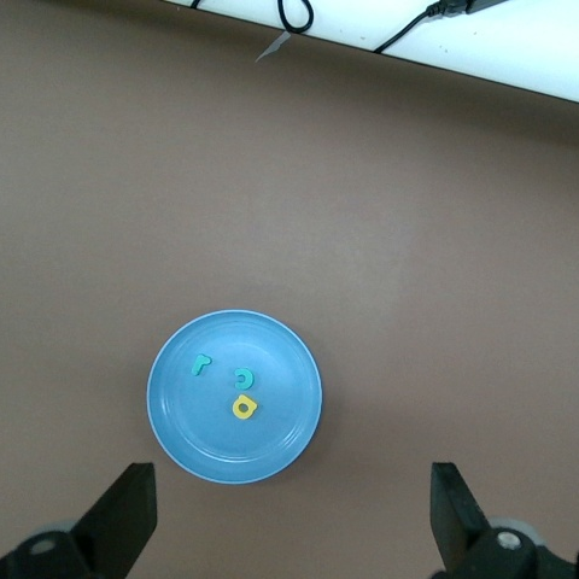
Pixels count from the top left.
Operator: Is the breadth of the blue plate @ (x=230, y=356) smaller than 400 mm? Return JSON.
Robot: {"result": true}
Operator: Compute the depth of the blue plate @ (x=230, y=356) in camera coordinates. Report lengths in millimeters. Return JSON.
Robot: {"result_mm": 553}
